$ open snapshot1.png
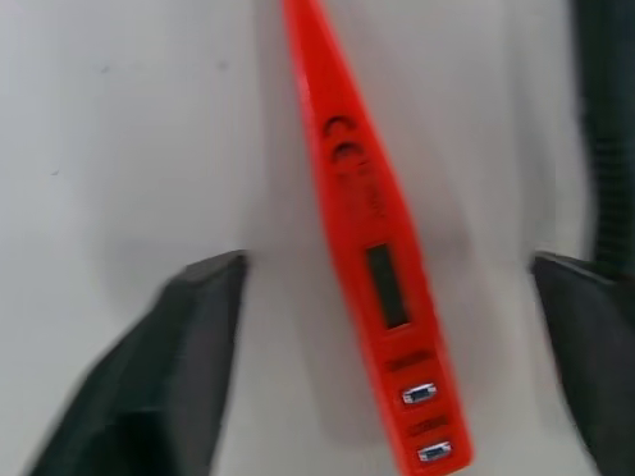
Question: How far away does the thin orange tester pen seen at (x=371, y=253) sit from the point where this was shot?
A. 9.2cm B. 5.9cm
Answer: A. 9.2cm

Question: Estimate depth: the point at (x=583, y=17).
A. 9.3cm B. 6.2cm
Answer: A. 9.3cm

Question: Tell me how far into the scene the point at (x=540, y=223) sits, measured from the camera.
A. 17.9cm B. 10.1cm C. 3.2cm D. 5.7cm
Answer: B. 10.1cm

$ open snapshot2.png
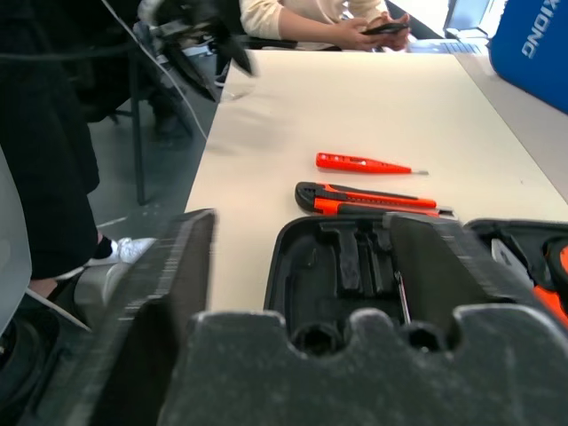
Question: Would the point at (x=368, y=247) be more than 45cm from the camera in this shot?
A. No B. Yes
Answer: A. No

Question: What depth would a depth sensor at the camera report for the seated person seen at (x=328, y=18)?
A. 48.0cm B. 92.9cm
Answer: B. 92.9cm

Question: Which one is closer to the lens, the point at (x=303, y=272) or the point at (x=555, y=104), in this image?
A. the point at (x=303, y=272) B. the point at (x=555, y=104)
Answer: A. the point at (x=303, y=272)

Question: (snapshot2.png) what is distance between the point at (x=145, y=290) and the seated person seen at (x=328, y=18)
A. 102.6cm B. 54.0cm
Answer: A. 102.6cm

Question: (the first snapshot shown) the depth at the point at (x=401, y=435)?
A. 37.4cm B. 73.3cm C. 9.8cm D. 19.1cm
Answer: C. 9.8cm

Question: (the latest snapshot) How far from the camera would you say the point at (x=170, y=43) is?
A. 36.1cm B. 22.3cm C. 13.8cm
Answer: A. 36.1cm

